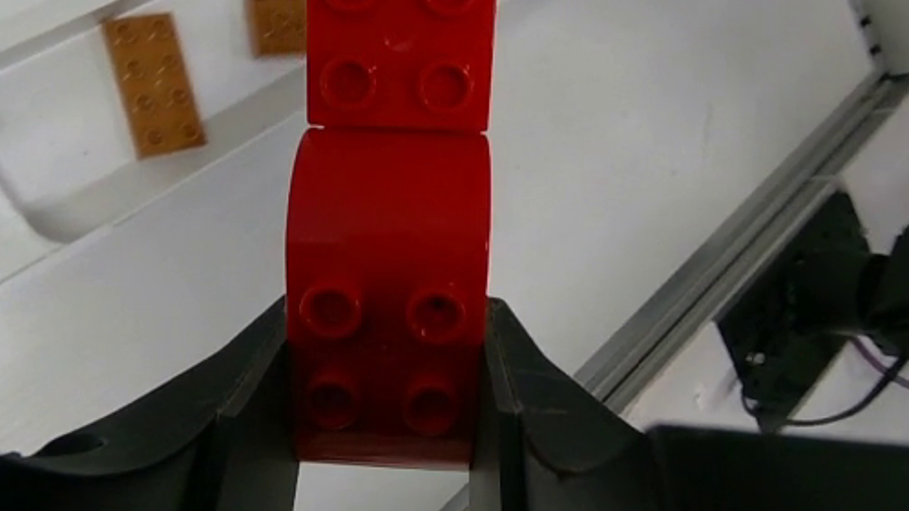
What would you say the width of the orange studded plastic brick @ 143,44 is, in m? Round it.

~0.03 m

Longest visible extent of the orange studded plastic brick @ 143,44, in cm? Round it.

~6 cm

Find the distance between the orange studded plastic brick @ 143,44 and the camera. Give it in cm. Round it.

~33 cm

